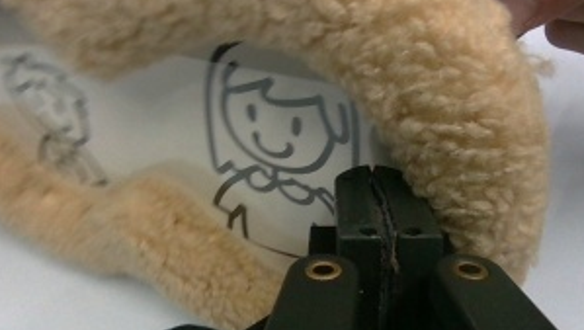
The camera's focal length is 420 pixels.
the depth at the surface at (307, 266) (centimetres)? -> approximately 7 cm
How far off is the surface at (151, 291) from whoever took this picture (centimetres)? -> approximately 16 cm
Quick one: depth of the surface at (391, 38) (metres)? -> approximately 0.07 m
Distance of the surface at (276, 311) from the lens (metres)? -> approximately 0.06 m
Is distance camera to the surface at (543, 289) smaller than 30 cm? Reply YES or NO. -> YES
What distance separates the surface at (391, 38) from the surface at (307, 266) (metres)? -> approximately 0.04 m
